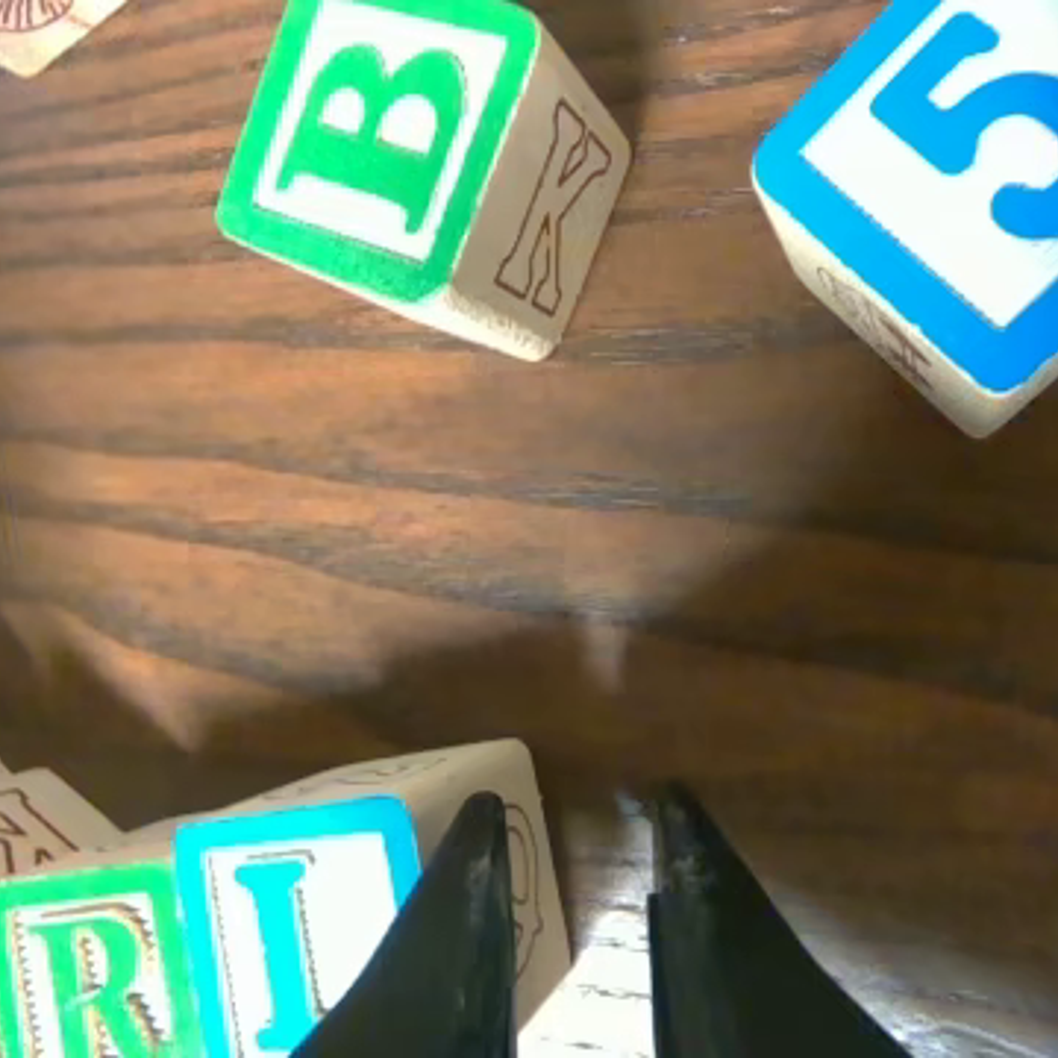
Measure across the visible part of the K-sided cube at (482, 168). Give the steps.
Real span ~ 4.1 cm
Edges: (261, 85), (607, 216)
Span in pixels = sqrt((607 - 261)**2 + (216 - 85)**2) = 370 px
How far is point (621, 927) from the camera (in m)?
0.115
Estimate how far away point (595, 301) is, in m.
0.118
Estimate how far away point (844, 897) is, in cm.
10.5
